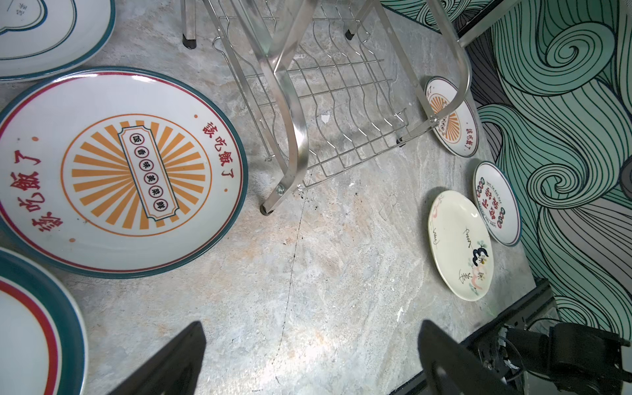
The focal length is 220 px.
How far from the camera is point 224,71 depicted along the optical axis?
0.306 meters

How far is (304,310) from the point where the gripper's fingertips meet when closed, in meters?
0.200

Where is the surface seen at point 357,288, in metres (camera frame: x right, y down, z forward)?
(0.067, 0.117, 0.323)

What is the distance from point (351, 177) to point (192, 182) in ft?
0.761

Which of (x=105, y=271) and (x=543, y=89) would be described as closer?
(x=105, y=271)

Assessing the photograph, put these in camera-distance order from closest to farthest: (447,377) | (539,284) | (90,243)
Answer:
(447,377) → (90,243) → (539,284)

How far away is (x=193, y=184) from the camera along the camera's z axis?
25.0 cm

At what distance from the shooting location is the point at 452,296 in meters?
0.416

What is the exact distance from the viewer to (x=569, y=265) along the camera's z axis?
577 mm

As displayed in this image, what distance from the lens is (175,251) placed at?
21.9 cm

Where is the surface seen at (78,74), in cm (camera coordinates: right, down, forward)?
(-22.5, -11.5, 21.4)

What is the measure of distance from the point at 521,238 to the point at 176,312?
864 mm

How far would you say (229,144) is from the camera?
26.8 centimetres

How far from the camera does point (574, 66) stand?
54.1cm

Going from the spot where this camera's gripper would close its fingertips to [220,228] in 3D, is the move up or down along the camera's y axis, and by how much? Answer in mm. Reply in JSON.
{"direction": "up", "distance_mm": 25}

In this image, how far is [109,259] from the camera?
196 mm

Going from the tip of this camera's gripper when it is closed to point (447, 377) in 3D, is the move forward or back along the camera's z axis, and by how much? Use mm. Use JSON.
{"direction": "back", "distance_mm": 18}

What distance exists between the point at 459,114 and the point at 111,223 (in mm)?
724

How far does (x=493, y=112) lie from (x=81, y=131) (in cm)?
93.6

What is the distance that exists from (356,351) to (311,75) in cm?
40.2

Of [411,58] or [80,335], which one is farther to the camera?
[411,58]

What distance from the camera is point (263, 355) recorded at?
0.246 metres

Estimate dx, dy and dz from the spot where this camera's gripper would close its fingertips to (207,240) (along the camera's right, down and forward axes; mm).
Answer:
(-107, -14, 136)

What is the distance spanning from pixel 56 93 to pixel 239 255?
22.1 cm

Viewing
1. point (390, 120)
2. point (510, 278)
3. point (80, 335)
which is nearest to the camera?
point (80, 335)

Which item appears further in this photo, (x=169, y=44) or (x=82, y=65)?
(x=169, y=44)

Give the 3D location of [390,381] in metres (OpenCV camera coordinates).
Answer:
(0.111, 0.235, 0.311)
